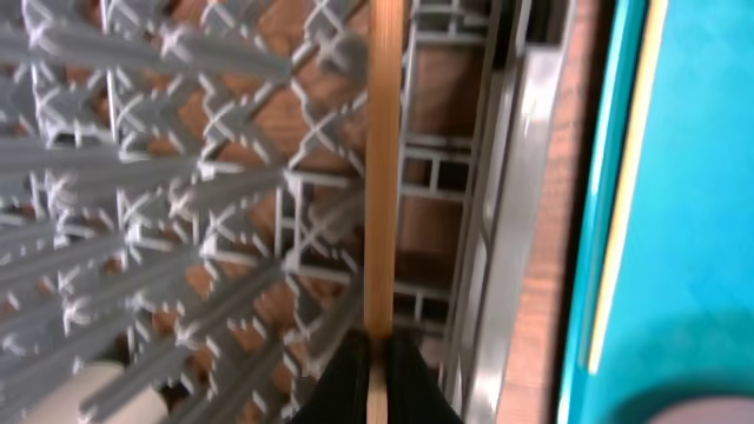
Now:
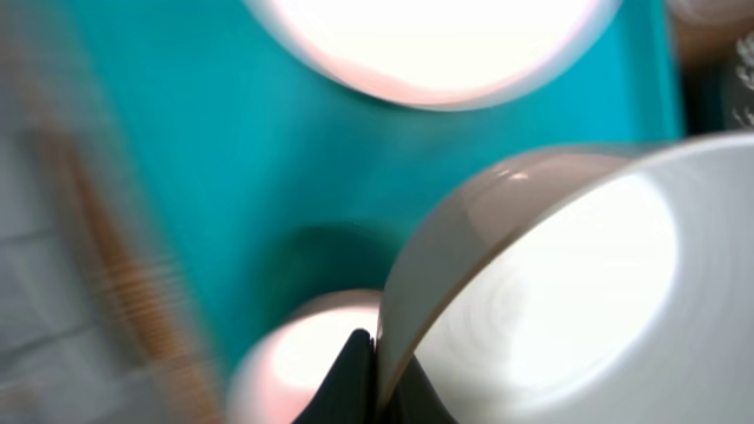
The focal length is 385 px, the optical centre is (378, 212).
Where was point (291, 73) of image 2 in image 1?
out of view
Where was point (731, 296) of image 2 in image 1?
out of view
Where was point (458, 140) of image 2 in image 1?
out of view
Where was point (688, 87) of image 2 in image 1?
out of view
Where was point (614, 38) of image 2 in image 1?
out of view
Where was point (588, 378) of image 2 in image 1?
out of view
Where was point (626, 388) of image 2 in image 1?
out of view
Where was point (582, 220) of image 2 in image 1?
out of view
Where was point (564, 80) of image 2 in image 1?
out of view
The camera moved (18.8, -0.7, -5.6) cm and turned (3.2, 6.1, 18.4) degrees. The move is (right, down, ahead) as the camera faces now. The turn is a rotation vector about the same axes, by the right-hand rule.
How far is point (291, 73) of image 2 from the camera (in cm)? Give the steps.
Match in image 1: out of view, so can't triangulate
Estimated depth ≈ 23.6 cm
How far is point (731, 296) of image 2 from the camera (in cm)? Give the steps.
Match in image 1: out of view, so can't triangulate
Estimated depth ≈ 11.8 cm
